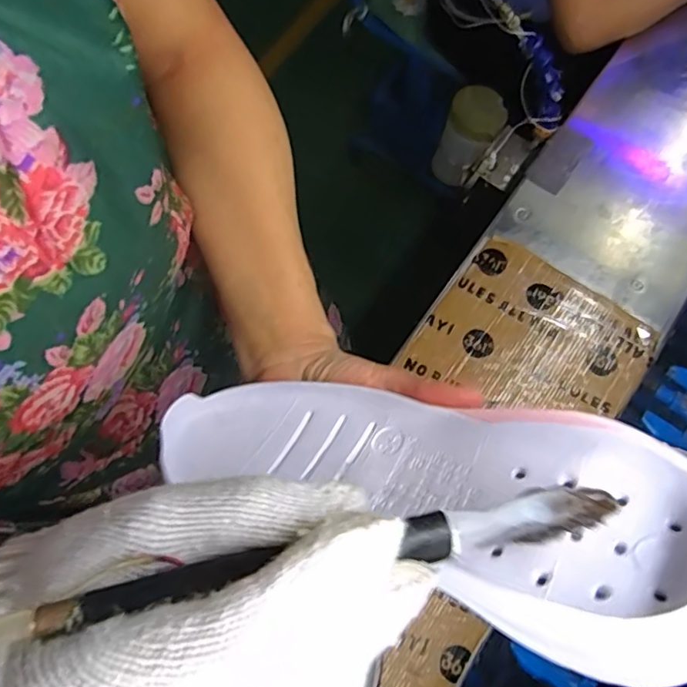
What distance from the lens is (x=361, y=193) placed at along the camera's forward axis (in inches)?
64.55

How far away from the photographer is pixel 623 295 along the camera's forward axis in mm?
635

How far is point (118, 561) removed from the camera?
16.6cm

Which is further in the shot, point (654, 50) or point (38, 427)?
point (654, 50)

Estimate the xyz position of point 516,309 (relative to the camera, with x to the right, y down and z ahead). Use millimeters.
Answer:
(198, -40, 630)

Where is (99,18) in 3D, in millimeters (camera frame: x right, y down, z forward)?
(-79, -108, 193)

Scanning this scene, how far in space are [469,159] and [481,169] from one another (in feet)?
0.124

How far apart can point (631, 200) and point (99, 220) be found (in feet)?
2.027

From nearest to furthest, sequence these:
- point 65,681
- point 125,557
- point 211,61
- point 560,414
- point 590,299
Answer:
point 65,681, point 125,557, point 560,414, point 211,61, point 590,299

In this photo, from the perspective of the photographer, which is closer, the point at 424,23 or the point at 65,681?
the point at 65,681

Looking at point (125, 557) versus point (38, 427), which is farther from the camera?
point (38, 427)

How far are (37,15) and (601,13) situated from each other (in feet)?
2.242

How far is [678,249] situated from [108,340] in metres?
0.630

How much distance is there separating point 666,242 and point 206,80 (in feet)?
1.795

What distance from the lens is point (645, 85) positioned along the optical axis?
68.1 cm

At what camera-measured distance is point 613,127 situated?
0.676m

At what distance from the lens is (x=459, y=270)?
65.6cm

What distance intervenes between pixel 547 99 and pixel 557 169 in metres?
0.080

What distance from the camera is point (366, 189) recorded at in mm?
1630

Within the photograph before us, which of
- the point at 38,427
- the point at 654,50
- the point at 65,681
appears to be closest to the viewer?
the point at 65,681

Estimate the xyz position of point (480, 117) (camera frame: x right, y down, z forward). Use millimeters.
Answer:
(174, -285, 695)

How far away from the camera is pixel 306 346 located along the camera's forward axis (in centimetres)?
32.2

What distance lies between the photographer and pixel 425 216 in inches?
62.18
